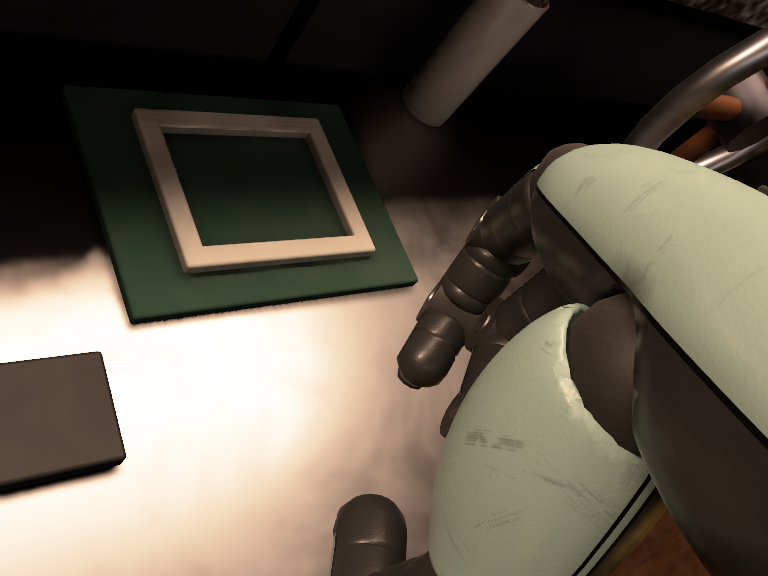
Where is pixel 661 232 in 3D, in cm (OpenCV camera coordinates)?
(3.5, -0.7, 8.9)

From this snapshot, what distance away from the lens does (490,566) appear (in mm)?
96

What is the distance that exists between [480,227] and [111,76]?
30.5 centimetres

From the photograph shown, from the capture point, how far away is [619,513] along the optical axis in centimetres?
8.8

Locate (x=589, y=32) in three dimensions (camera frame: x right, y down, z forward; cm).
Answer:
(19.2, -23.9, 66.5)

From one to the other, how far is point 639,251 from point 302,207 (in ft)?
1.122

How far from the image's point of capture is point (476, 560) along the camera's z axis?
0.319ft

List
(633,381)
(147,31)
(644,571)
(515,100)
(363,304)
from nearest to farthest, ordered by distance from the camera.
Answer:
(633,381) < (363,304) < (147,31) < (515,100) < (644,571)

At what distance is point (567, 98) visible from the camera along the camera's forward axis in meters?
0.691

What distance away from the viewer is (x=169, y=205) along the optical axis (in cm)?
36.0

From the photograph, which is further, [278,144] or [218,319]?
[278,144]

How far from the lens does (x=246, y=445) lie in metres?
0.335

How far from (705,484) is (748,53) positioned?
1.332 ft

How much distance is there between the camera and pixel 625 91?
80.6cm

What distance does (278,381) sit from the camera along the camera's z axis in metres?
0.361

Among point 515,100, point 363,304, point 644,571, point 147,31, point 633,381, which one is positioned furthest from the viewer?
point 644,571

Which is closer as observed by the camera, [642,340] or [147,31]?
[642,340]

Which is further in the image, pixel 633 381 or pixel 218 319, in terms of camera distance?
pixel 218 319

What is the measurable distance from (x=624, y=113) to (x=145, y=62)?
0.511 m

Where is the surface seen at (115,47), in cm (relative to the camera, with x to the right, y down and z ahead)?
(-15.7, -14.0, 41.5)

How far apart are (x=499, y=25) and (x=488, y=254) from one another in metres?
0.336

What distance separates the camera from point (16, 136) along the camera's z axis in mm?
352

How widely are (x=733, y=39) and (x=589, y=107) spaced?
22.9 centimetres
